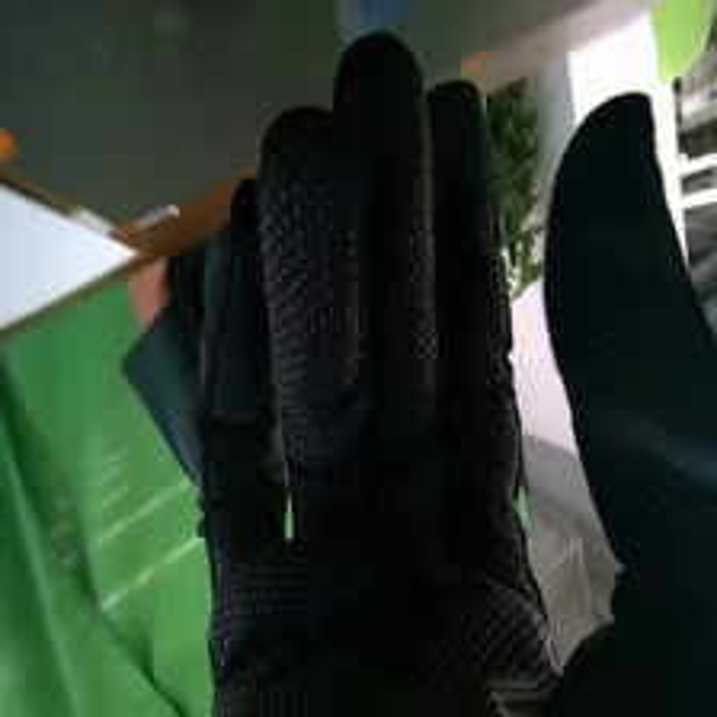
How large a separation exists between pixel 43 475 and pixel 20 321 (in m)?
1.068

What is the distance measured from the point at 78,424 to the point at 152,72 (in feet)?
4.155

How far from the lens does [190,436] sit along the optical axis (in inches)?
29.01

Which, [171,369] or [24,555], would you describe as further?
[24,555]

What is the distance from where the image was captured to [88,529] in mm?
1101

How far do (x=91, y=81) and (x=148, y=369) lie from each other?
2.200 feet

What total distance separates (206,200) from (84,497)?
1.167 metres

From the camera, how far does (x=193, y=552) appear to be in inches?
48.16

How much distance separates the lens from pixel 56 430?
42.20 inches

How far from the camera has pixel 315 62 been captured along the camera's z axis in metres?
0.166

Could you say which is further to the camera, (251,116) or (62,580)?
(62,580)

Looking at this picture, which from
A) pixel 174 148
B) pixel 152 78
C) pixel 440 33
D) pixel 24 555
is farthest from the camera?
pixel 24 555

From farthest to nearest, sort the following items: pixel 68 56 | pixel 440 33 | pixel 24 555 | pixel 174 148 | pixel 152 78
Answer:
pixel 24 555
pixel 440 33
pixel 174 148
pixel 152 78
pixel 68 56

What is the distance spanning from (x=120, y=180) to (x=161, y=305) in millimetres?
558

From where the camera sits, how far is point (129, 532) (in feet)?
3.752

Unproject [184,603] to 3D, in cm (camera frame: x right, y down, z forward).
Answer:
(-59.9, 46.9, 120.9)

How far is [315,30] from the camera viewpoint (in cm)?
14.2

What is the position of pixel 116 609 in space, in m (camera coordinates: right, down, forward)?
(-0.772, 0.450, 1.128)

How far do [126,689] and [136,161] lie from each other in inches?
52.81

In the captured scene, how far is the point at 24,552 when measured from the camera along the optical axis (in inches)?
41.13

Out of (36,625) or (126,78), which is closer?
(126,78)

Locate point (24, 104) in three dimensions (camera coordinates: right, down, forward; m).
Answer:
(-0.095, -0.040, 0.101)

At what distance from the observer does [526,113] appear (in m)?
2.689
